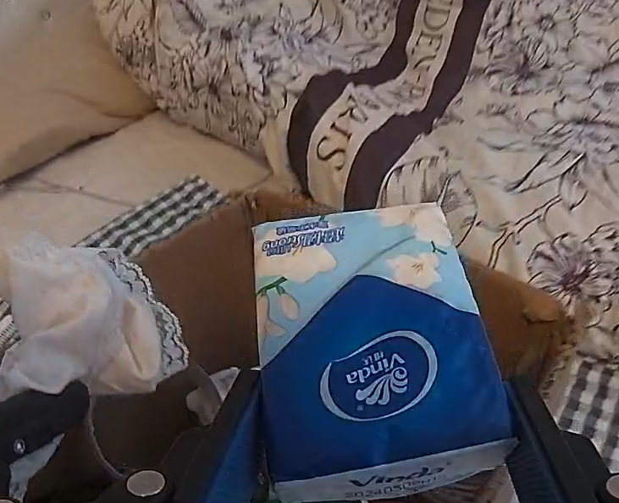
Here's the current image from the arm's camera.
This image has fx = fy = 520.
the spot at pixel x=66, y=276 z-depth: 0.162 m
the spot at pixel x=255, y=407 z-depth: 0.105 m
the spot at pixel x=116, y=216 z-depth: 0.589 m
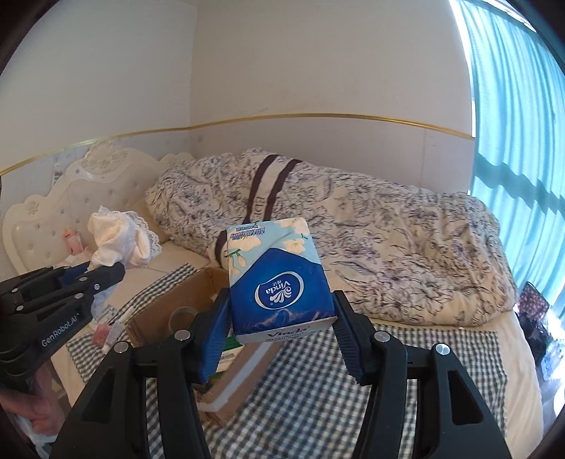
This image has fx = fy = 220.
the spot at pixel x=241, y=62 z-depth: 1.194 m
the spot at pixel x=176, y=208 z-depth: 0.842 m
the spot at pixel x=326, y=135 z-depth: 1.168 m
